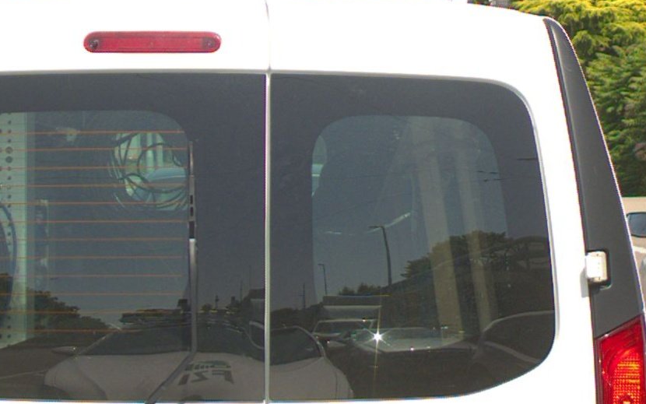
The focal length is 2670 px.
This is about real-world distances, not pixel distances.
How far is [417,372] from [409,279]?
37.7 inches

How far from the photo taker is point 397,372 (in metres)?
4.42

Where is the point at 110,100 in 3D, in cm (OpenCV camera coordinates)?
(-35, -17, 443)

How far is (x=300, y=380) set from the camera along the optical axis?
4416 millimetres

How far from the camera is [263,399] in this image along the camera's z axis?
443 centimetres

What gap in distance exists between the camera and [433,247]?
4927 millimetres

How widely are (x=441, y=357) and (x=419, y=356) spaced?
0.44 feet

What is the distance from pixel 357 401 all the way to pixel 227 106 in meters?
0.55

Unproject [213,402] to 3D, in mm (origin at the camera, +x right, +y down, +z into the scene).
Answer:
(-180, 328, 4394)

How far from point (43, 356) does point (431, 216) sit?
2.66ft

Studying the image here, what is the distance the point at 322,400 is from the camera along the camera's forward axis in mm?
4394

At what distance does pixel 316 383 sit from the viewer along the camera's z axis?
4423 mm

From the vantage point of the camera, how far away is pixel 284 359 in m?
4.43

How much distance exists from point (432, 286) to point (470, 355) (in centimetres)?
26

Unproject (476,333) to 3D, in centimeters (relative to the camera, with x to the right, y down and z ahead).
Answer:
(26, 22, 455)

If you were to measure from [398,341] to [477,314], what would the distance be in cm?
24

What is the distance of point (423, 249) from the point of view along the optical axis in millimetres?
5186

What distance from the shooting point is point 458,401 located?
4379 millimetres
